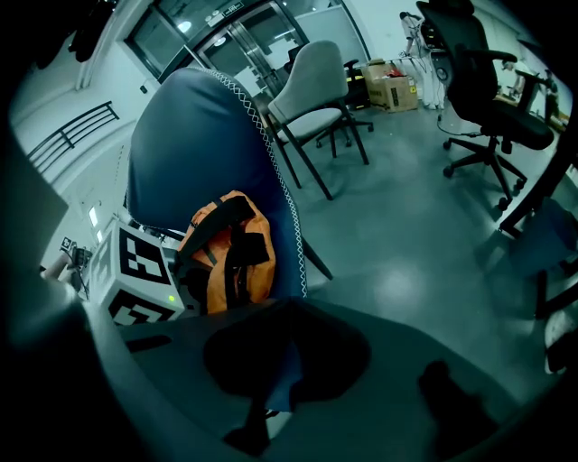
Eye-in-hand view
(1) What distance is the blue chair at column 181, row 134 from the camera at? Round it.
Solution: 7 inches
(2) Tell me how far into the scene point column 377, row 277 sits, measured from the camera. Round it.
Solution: 21 inches
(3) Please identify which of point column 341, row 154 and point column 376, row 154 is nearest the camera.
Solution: point column 376, row 154
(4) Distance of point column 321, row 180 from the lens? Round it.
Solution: 30 inches
